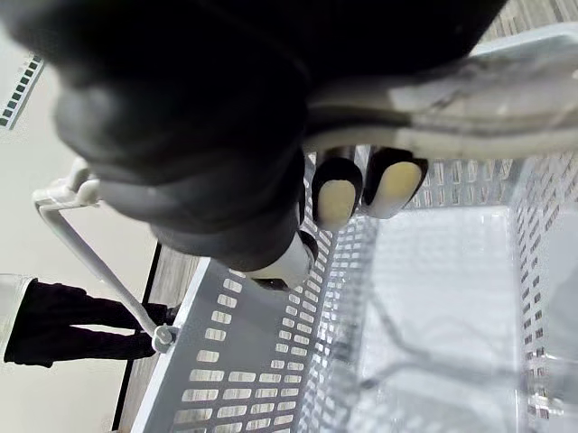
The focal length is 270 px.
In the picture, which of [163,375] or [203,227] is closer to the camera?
[203,227]

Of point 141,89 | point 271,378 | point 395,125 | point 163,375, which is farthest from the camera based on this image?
point 271,378

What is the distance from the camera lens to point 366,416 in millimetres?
279

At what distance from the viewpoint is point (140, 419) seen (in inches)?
6.58

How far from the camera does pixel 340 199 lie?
0.290 ft

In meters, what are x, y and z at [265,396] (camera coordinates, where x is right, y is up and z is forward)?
(-0.016, -0.164, 0.263)

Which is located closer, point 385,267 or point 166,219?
point 166,219

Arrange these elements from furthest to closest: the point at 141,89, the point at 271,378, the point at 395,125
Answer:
the point at 271,378
the point at 395,125
the point at 141,89

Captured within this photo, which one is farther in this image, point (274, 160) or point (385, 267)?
point (385, 267)

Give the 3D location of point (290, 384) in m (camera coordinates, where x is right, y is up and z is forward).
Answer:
(0.009, -0.171, 0.295)

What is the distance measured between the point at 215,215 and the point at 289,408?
31.2 cm

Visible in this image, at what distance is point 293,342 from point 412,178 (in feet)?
0.85

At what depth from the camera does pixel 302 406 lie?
315 millimetres

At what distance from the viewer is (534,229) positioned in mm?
229

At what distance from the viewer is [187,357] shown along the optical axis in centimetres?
19.3

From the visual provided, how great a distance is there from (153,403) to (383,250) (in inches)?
10.78

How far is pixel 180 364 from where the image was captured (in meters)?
0.19

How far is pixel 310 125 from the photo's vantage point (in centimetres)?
6.6

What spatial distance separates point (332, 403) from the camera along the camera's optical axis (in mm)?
300

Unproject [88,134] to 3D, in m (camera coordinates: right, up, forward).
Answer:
(-0.032, 0.015, 0.046)

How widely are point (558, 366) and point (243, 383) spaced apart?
9.24 inches

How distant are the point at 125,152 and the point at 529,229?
30.8cm

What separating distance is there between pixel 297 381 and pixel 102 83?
1.095ft
